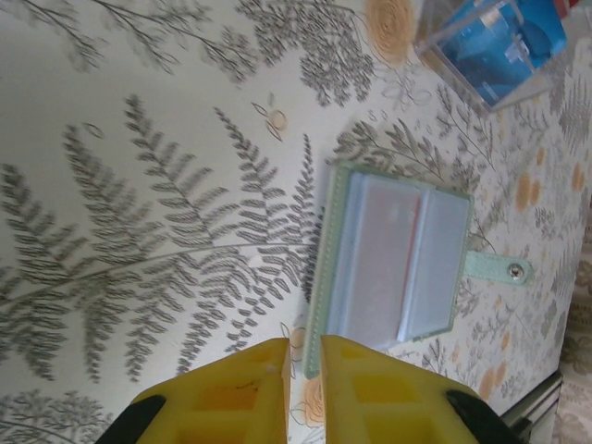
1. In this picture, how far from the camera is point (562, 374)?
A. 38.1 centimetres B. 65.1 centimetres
B
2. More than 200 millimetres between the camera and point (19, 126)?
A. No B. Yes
A
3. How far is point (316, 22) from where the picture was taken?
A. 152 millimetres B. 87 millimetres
A
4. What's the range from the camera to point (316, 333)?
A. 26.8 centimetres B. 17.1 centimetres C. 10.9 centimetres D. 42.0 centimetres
B
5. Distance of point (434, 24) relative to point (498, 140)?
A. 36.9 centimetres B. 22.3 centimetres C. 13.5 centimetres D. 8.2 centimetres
C
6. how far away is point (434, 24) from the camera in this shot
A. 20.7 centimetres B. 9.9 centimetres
A
